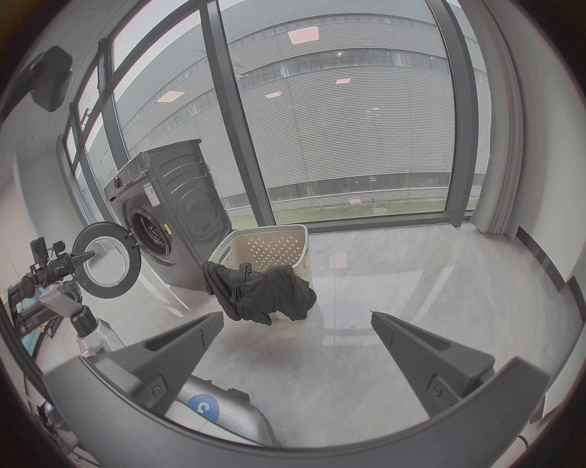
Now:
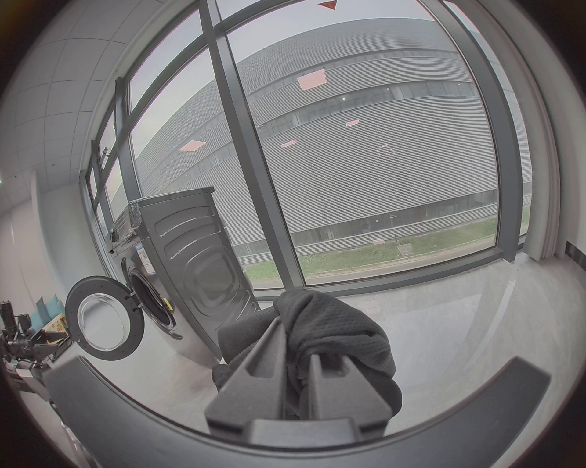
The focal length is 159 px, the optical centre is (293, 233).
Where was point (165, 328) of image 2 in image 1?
[159, 259]
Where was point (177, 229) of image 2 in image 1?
[174, 172]
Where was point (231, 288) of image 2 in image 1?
[215, 220]
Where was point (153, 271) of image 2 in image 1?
[158, 203]
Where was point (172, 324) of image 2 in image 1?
[168, 252]
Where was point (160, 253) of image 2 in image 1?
[163, 189]
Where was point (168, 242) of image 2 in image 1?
[168, 181]
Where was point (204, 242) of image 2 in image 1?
[194, 182]
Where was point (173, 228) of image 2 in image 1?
[171, 171]
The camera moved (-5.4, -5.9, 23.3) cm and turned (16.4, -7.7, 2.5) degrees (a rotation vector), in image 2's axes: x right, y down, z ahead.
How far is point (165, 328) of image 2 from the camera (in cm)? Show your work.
Same point in image 1: (159, 259)
Lens distortion: too large to triangulate
Estimated depth ≈ 59.8 cm
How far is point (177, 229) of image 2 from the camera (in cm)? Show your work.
Same point in image 1: (174, 172)
Lens distortion: too large to triangulate
Estimated depth ≈ 50.0 cm
